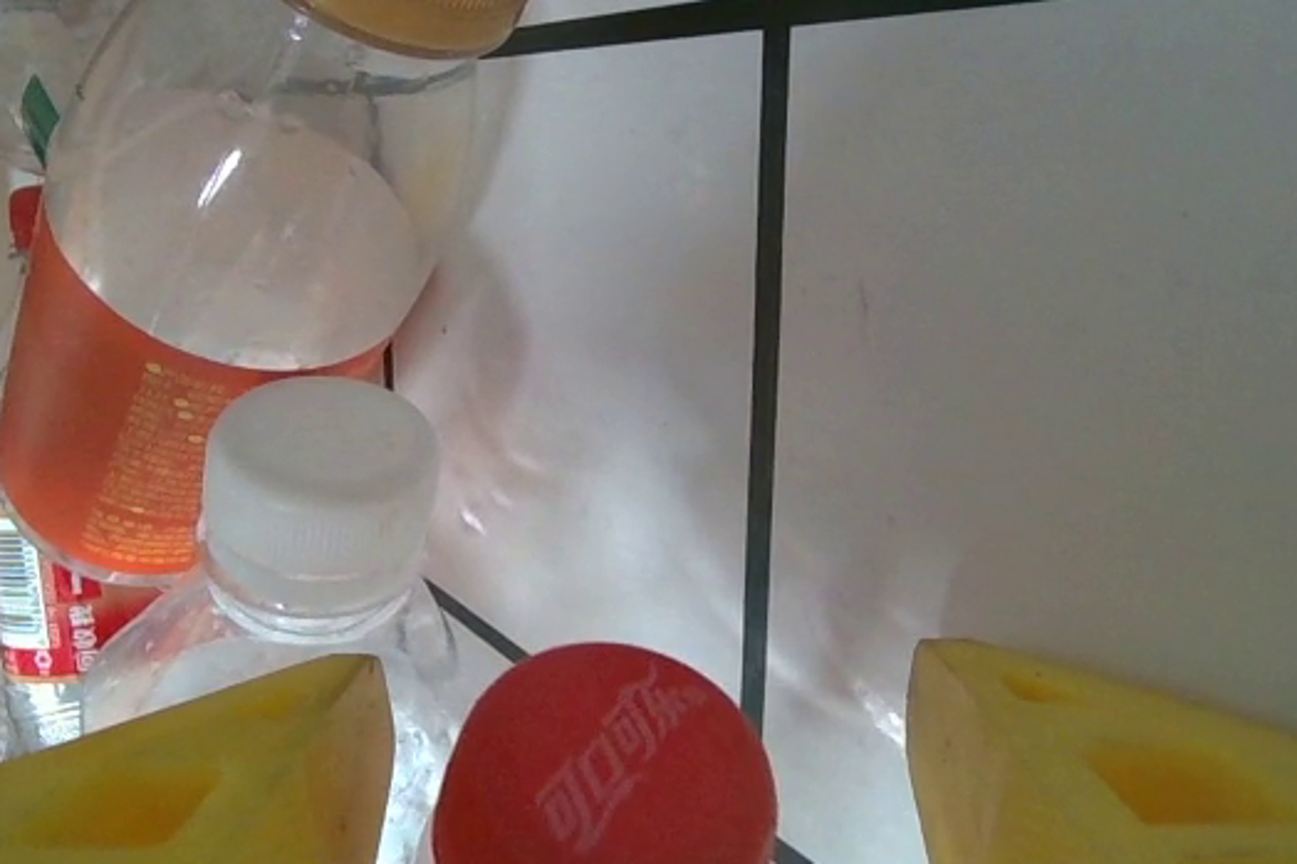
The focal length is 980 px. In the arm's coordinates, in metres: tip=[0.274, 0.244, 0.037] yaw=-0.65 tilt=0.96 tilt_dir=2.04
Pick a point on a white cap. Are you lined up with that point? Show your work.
White cap: pixel (318, 493)
Spot straight below the gripper: (644, 698)
Offset right in the picture ≈ -0.052 m
Offset up in the picture ≈ 0.013 m
Picture right, in the arm's axes = (cos(yaw), sin(yaw)) = (cos(-0.65), sin(-0.65)) = (0.796, -0.605)
Picture up, in the arm's axes = (-sin(yaw), cos(yaw)) = (0.605, 0.796)
Move = offset right × picture right + offset up × picture up = -0.052 × (0.796, -0.605) + 0.013 × (0.605, 0.796) = (-0.034, 0.042) m
Goal = tip + move = (0.274, 0.244) + (-0.034, 0.042) = (0.240, 0.286) m
Distance to move = √((-0.034)² + 0.042²) = 0.054 m
Lined up (within 0.02 m)? 0.054 ≥ 0.02, so no
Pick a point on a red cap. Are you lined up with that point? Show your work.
Red cap: pixel (610, 795)
Spot straight below the gripper: (644, 698)
Offset right in the picture ≈ 0.012 m (measured in the arm's xy plane; from this camera angle, the point appears left of the landing spot)
Offset up in the picture ≈ 0.002 m
Picture right, in the arm's axes = (cos(yaw), sin(yaw)) = (cos(-0.65), sin(-0.65)) = (0.796, -0.605)
Picture up, in the arm's axes = (-sin(yaw), cos(yaw)) = (0.605, 0.796)
Move = offset right × picture right + offset up × picture up = 0.012 × (0.796, -0.605) + 0.002 × (0.605, 0.796) = (0.011, -0.006) m
Goal = tip + move = (0.274, 0.244) + (0.011, -0.006) = (0.285, 0.238) m
Distance to move = √(0.011² + (-0.006)²) = 0.013 m
Lined up (within 0.02 m)? 0.013 < 0.02, so yes
